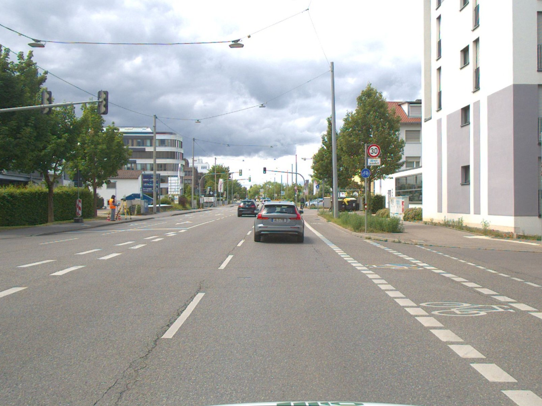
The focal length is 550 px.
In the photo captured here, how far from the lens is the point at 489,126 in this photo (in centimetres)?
2456

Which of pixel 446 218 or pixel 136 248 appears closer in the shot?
pixel 136 248

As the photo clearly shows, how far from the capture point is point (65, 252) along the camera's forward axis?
15.6 m

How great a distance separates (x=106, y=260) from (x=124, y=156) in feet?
109

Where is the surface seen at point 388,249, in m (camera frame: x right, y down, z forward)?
(3.71, 1.40, 17.14)

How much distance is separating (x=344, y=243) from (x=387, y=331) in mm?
13186

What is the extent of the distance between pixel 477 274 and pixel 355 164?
17.6m

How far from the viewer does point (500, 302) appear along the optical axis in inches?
323

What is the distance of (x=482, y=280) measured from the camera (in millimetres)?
10497

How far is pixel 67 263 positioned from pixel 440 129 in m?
24.3

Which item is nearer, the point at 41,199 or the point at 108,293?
the point at 108,293

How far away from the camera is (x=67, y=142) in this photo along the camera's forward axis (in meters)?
36.3

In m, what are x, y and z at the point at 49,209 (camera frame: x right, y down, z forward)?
(-14.78, 0.41, 37.15)

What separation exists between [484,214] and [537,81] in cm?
621

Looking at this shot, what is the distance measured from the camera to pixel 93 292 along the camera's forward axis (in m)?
8.83

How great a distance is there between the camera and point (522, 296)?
866 cm

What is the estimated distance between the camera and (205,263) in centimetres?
1292

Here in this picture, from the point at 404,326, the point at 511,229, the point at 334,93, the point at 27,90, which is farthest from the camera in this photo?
the point at 334,93

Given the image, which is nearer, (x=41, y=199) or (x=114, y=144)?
(x=41, y=199)

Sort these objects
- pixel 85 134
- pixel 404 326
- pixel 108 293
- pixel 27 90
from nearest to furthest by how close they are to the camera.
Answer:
pixel 404 326
pixel 108 293
pixel 27 90
pixel 85 134

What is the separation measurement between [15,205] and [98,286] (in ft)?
97.2

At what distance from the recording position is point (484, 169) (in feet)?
82.4

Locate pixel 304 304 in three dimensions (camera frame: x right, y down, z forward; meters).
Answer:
(0.50, 1.43, 8.09)
